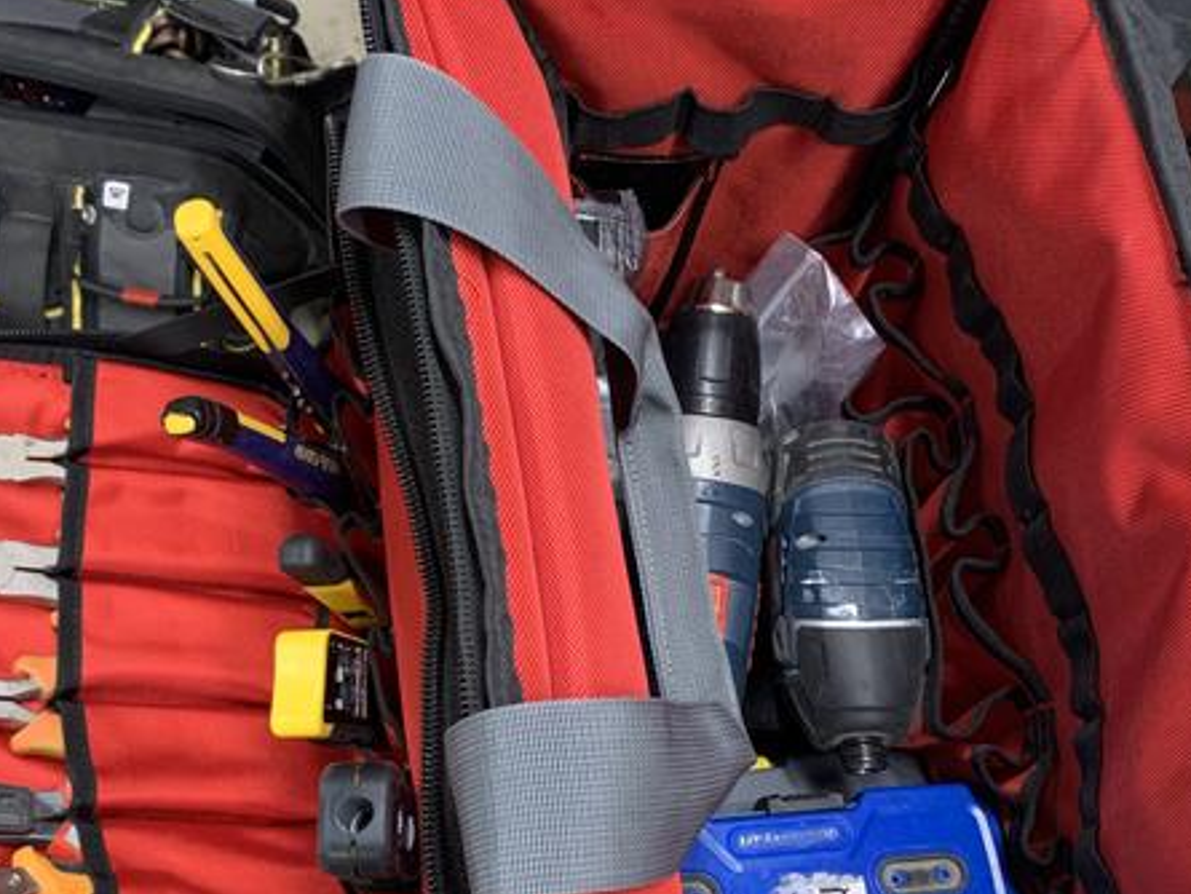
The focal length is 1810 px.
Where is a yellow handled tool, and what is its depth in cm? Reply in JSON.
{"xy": [255, 306], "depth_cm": 75.8}
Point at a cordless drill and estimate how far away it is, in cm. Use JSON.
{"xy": [723, 453], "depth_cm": 76.9}
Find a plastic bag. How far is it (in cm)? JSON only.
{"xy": [806, 335], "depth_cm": 83.3}
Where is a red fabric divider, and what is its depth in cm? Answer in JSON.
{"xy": [552, 507], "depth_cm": 61.7}
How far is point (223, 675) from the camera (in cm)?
77.6
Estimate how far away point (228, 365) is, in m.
0.834
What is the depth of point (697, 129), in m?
0.762
